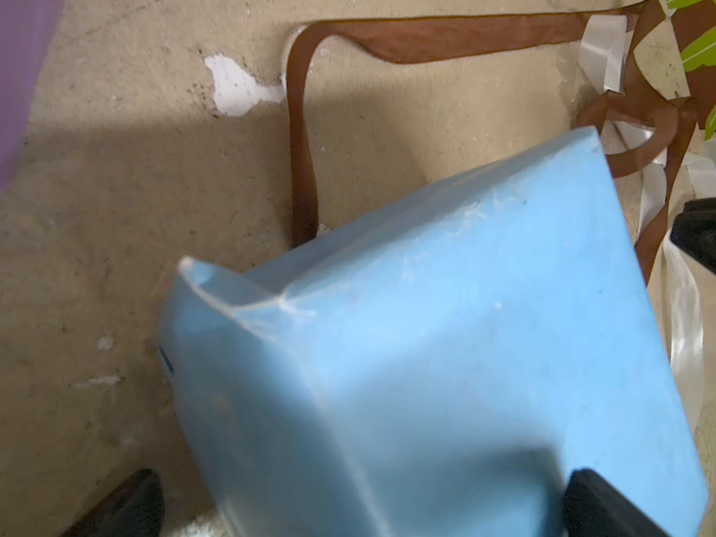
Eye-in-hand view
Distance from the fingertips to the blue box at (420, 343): 0.041 meters.
